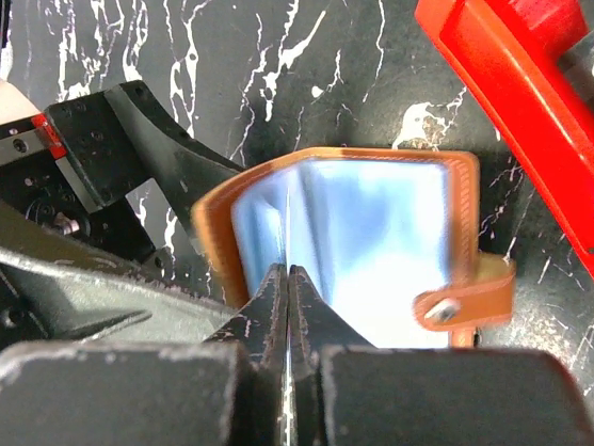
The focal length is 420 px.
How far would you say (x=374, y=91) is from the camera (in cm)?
20.1

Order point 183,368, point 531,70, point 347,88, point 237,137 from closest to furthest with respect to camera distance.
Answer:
1. point 183,368
2. point 531,70
3. point 347,88
4. point 237,137

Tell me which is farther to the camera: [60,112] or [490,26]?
[60,112]

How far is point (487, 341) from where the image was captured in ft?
0.62

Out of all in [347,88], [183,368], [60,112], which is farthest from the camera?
[347,88]

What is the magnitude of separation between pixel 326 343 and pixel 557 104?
0.10 m

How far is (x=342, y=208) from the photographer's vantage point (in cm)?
16.9

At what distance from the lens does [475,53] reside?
0.456 feet

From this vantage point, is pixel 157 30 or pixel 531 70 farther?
pixel 157 30

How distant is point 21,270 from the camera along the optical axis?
0.13m

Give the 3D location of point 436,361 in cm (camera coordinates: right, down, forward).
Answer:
(1.1, 1.1, 3.4)

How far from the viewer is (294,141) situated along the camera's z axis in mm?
231

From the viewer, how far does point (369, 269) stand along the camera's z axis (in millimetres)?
167

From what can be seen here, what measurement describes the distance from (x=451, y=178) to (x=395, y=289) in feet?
0.16

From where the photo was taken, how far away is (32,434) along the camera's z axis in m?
0.03

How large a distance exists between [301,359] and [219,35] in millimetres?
230

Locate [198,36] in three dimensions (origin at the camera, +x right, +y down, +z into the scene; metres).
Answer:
(-0.061, -0.116, 0.260)

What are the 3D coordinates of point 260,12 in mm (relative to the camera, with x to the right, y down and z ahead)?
(-20, -117, 231)

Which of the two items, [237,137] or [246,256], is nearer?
[246,256]

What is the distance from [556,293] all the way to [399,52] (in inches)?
4.90

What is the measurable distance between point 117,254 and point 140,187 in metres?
0.12

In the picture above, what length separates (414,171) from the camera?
6.31 inches

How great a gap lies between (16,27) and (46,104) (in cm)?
8.4
